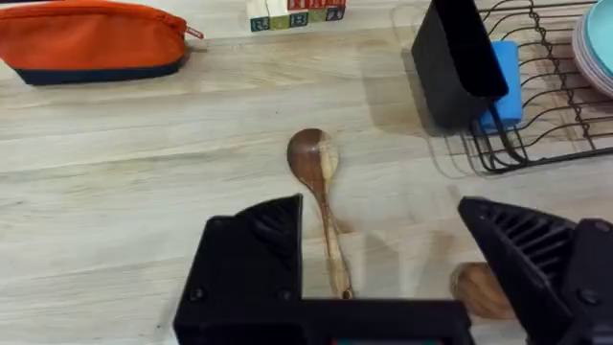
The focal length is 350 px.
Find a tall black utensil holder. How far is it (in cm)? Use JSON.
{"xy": [454, 57], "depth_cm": 43.7}
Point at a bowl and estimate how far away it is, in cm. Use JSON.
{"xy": [597, 44], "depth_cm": 52.5}
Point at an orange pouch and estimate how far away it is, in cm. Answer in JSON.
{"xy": [92, 39], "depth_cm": 43.9}
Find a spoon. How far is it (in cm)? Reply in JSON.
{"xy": [311, 149], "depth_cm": 46.7}
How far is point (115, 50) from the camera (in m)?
0.455
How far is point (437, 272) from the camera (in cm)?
45.2
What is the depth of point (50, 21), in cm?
42.0
